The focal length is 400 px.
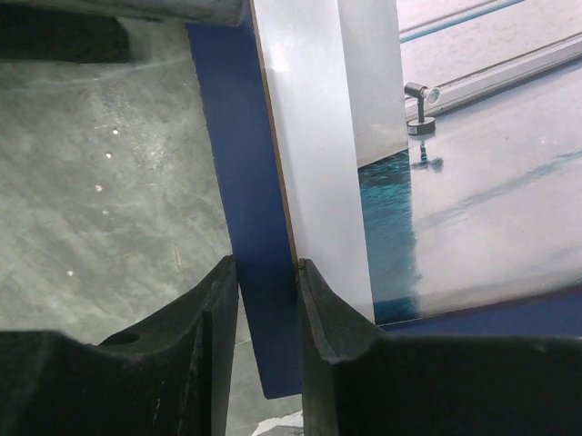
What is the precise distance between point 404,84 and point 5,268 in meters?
0.19

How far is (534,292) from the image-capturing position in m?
0.18

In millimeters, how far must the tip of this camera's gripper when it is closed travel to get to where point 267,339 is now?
29

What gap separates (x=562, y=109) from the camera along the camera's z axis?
0.509 ft

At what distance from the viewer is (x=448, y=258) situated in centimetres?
17.3

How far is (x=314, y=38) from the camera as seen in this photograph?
0.459 feet

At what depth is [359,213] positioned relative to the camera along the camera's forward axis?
0.534 feet

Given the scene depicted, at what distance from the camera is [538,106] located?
0.15 meters

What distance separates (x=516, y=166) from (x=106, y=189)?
173mm

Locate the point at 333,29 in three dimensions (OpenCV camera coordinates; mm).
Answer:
(15, -67, 140)

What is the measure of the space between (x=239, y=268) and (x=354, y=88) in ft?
0.26

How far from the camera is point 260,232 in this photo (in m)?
0.14

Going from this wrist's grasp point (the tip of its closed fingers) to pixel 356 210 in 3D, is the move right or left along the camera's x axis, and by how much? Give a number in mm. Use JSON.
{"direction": "right", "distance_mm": 35}

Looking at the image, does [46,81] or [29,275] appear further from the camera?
[29,275]

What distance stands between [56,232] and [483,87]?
7.46 inches

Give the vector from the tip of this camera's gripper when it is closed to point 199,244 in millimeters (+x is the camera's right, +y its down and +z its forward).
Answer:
(-33, -6, 30)

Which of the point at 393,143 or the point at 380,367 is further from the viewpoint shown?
the point at 393,143

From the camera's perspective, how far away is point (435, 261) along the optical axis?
0.17 metres

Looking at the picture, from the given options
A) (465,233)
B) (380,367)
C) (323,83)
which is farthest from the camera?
(465,233)

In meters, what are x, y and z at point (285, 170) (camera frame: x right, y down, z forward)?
(-0.002, -0.018, 0.152)

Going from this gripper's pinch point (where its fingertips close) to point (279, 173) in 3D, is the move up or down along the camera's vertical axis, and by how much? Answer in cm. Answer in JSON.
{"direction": "up", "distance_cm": 3.5}

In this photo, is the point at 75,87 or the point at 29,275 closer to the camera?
the point at 75,87

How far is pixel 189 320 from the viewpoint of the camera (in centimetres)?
8.5

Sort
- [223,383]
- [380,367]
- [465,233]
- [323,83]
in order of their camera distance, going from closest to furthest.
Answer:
[380,367], [223,383], [323,83], [465,233]

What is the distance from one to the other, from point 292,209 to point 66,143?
0.327 ft

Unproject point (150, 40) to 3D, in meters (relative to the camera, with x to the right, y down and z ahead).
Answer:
(-0.056, -0.070, 0.154)

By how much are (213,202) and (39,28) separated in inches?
3.43
